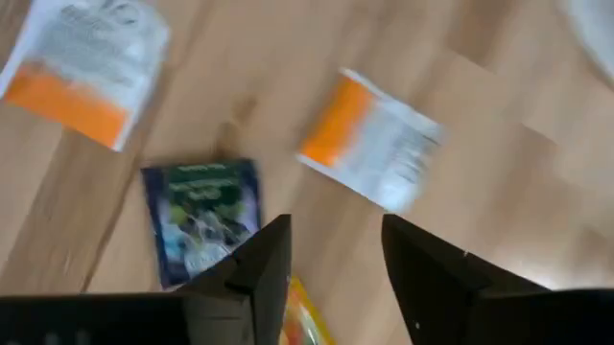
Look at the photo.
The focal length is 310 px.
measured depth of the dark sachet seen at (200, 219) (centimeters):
19.0
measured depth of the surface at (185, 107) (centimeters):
18.4
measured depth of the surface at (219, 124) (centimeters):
18.8
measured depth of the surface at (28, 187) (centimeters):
17.2
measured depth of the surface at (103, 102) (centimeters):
17.5
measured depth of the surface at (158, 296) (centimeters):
3.5
